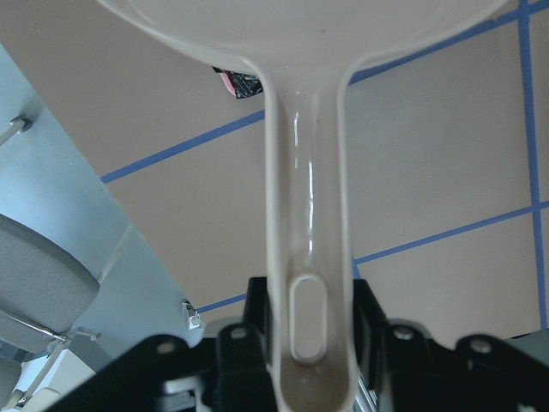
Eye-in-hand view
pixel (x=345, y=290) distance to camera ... 14 centimeters
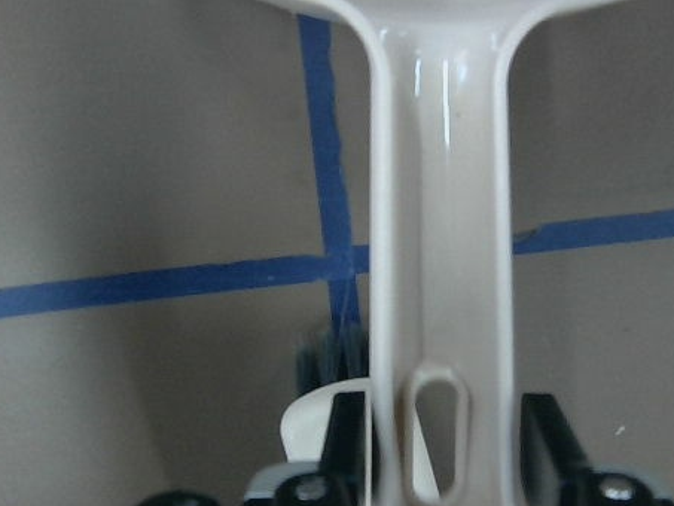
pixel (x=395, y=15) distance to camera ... 16 centimeters
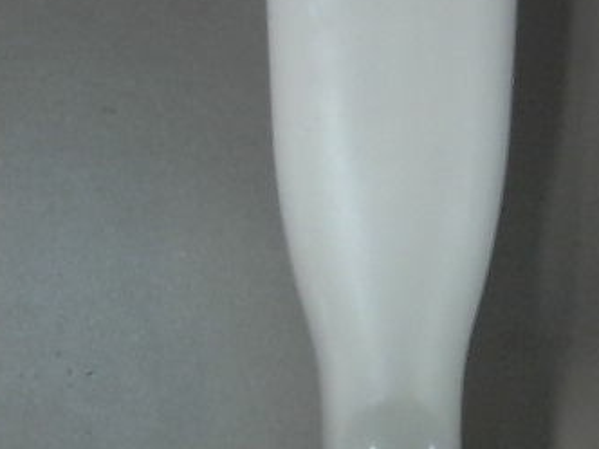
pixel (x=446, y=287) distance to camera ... 14 centimeters
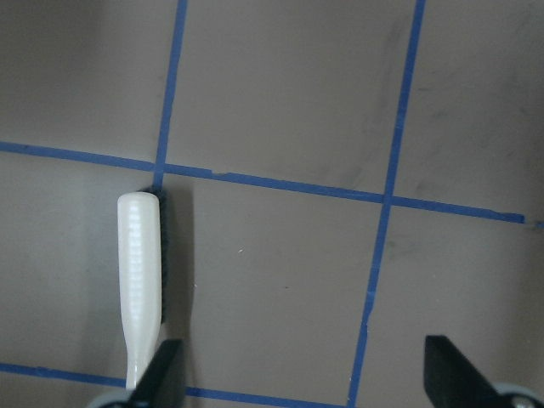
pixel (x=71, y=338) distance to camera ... 42 centimeters
